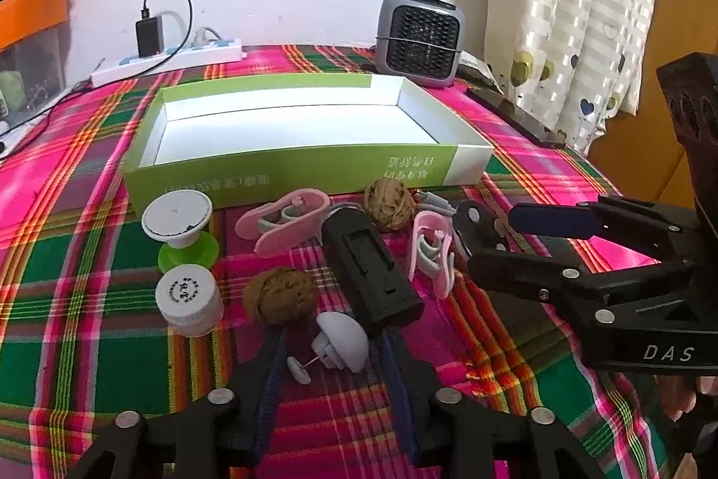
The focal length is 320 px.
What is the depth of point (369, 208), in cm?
16.7
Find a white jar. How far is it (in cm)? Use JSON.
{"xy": [188, 299], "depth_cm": 11.7}
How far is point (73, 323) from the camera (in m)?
0.12
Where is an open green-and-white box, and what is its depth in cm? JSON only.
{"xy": [312, 172], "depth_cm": 17.6}
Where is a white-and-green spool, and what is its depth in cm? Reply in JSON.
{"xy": [180, 229], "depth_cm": 12.4}
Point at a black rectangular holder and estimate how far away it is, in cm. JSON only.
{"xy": [369, 270], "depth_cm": 13.6}
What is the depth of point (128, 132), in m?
0.24
